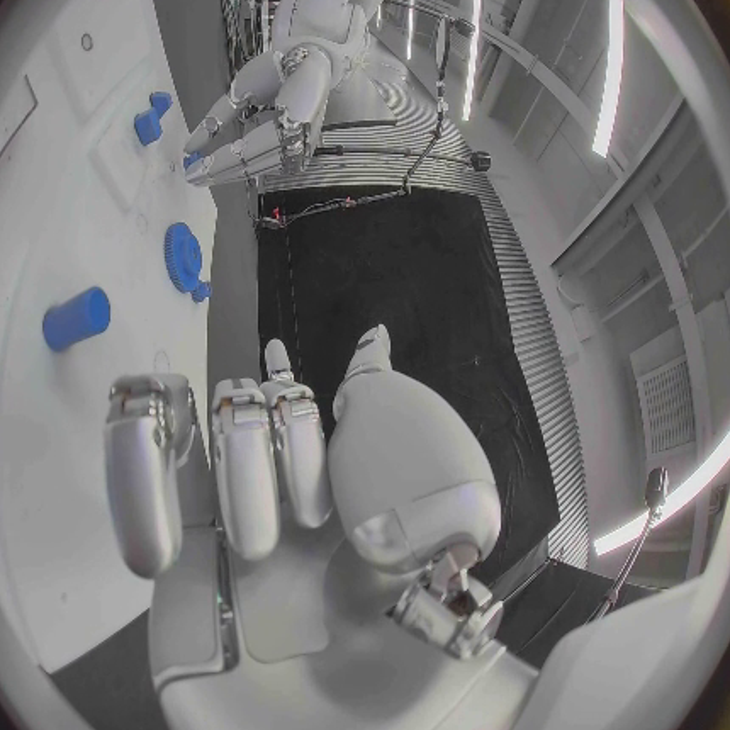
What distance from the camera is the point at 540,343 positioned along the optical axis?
4.520 feet

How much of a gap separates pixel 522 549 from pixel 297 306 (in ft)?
5.008

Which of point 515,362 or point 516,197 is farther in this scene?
point 516,197

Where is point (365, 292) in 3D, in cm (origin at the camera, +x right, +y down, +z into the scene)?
(0.5, -28.1, 109.4)

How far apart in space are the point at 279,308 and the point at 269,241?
1.004 ft

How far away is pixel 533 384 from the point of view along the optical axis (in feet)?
4.195

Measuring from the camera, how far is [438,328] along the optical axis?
116.2 cm

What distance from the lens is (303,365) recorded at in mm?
990

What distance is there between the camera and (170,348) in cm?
16.6

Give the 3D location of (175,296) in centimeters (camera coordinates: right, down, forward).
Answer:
(-19.2, -5.5, 17.9)

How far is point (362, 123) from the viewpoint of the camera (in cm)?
52.2

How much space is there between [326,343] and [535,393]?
1330mm

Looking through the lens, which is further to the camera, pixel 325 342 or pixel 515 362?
pixel 515 362

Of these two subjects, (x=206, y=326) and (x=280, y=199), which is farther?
(x=280, y=199)

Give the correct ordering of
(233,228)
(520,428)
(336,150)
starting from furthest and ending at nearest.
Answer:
(520,428) > (336,150) > (233,228)

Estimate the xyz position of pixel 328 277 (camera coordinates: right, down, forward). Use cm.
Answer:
(-17.5, -33.9, 106.4)

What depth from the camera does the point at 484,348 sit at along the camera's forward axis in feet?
4.020

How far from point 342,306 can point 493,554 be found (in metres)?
1.230

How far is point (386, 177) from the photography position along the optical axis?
44.94 inches

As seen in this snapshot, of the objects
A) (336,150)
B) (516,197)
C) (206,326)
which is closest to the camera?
(206,326)

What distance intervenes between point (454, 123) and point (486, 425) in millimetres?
2626

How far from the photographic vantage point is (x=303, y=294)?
3.370 ft

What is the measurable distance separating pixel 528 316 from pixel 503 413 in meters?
0.676
